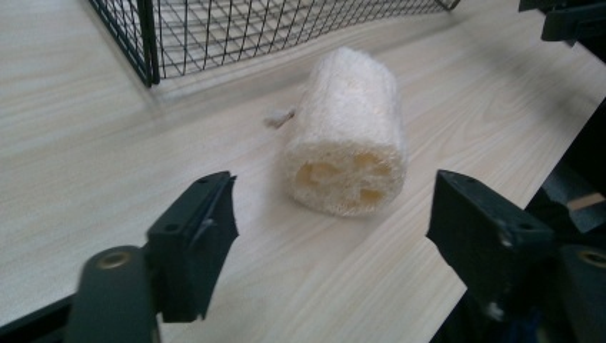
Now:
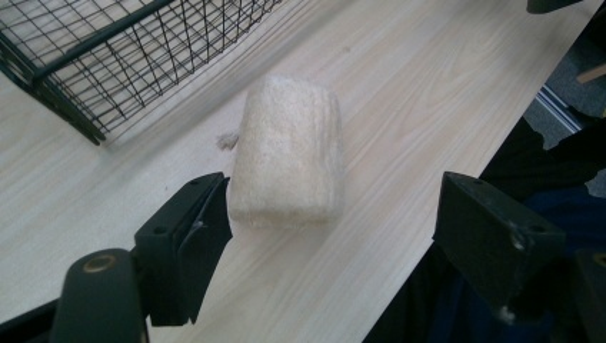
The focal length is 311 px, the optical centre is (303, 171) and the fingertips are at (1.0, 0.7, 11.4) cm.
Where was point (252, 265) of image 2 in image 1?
[283, 245]
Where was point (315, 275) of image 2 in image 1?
[353, 274]
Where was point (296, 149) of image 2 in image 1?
[371, 101]
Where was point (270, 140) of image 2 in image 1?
[343, 91]
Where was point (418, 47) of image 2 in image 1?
[453, 92]
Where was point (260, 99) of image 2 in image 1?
[333, 61]
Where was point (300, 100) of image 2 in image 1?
[373, 68]
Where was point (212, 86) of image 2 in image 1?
[266, 75]
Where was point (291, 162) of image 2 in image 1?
[364, 108]
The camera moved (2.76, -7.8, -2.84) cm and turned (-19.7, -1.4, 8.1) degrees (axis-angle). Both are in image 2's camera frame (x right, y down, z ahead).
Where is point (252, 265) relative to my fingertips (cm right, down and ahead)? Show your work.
Match in image 1: (283, 245)
Lens distortion: small
Corrected for the turn = (283, 245) rotated by (19.7, 1.4, -8.1) degrees = (294, 138)
Parallax in y = 138 - 265 = -127 px
Pixels from centre = 138 - 171 = -33 px
Depth = (focal length × move down - pixels from centre × move ahead) / parallax = (311 × (-7.8) - (-33) × (-2.84)) / (-127) = (-2425.8 - 93.72) / (-127) = -2519.52 / (-127) = 19.8 cm
Right of the camera = (x - centre x) × depth / focal length = (252 - 303) × 19.8 / 311 = -3.2 cm
Down from the camera = (y - centre y) × depth / focal length = (265 - 171) × 19.8 / 311 = 6.0 cm
Offset = (right, down, depth) - fingertips = (-3.2, 6.0, 19.8) - (1.0, 0.7, 11.4) = (-4.2, 5.3, 8.4) cm
Would the fingertips close on that exact spot? no
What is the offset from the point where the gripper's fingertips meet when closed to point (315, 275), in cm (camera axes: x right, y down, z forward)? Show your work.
Match in image 1: (353, 274)
Lens distortion: small
Corrected for the turn = (353, 274) rotated by (19.7, 1.4, -8.1) degrees = (364, 156)
Parallax in y = 156 - 275 = -119 px
Pixels from centre = 156 - 171 = -15 px
Depth = (focal length × move down - pixels from centre × move ahead) / parallax = (311 × (-7.8) - (-15) × (-2.84)) / (-119) = (-2425.8 - 42.6) / (-119) = -2468.4 / (-119) = 20.7 cm
Right of the camera = (x - centre x) × depth / focal length = (315 - 303) × 20.7 / 311 = 0.8 cm
Down from the camera = (y - centre y) × depth / focal length = (275 - 171) × 20.7 / 311 = 6.9 cm
Offset = (right, down, depth) - fingertips = (0.8, 6.9, 20.7) - (1.0, 0.7, 11.4) = (-0.2, 6.2, 9.3) cm
Would the fingertips close on that exact spot? no
